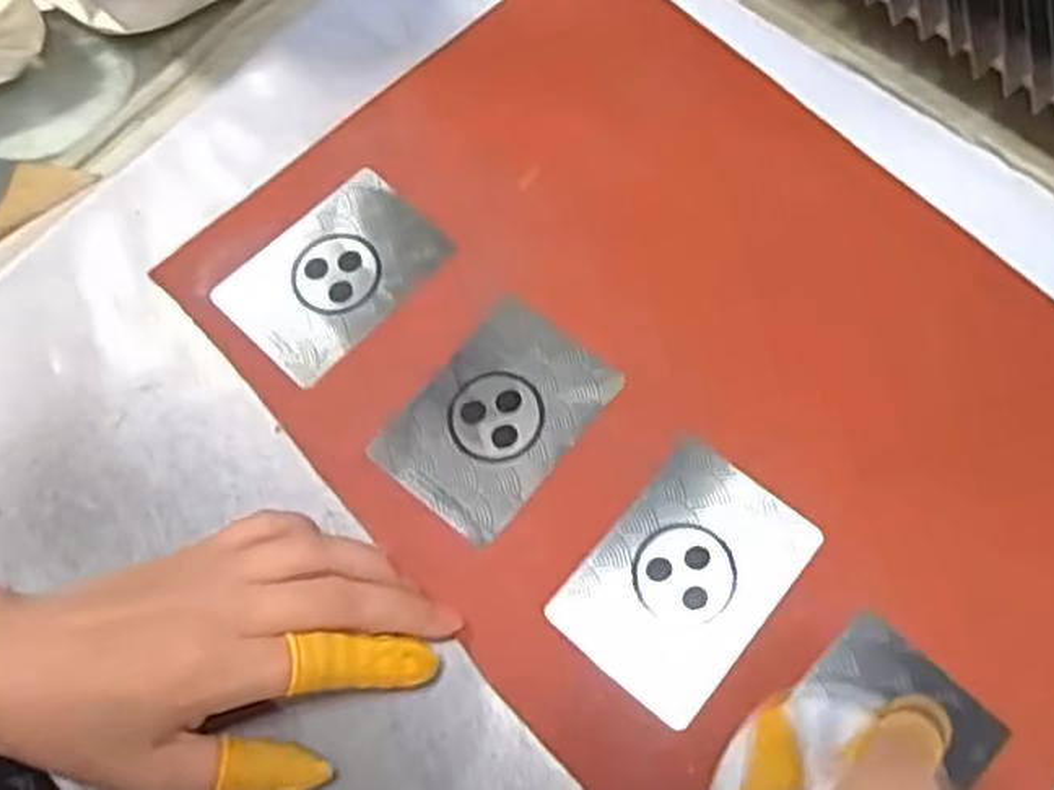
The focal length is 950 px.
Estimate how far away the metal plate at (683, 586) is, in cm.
34.9
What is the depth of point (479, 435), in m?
0.372
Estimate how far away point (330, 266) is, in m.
0.400
